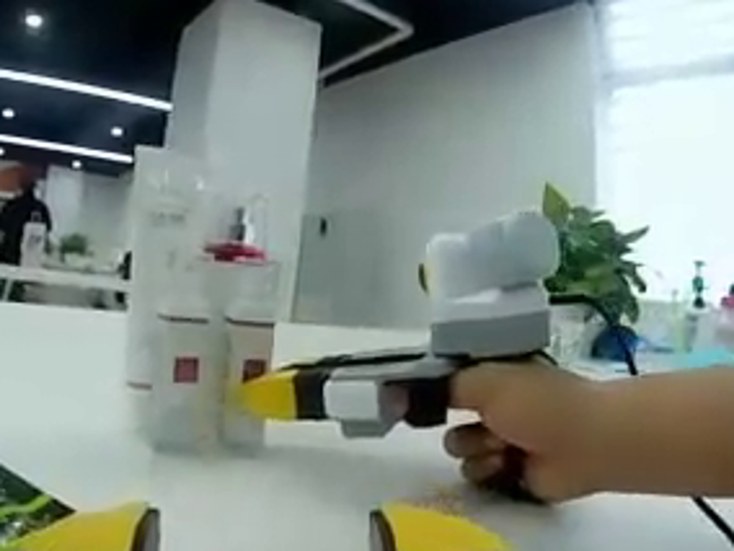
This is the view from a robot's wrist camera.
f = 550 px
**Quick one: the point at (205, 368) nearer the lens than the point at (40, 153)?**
yes

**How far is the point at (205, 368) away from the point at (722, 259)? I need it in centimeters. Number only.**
228.4

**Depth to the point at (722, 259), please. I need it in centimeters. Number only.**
193.5

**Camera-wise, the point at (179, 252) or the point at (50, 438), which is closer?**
point at (50, 438)

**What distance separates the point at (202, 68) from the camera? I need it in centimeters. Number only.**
285.1

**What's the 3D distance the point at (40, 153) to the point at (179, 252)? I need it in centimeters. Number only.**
531.1

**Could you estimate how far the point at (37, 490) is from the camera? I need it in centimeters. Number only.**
19.0

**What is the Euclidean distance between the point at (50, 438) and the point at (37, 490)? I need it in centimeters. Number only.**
8.4

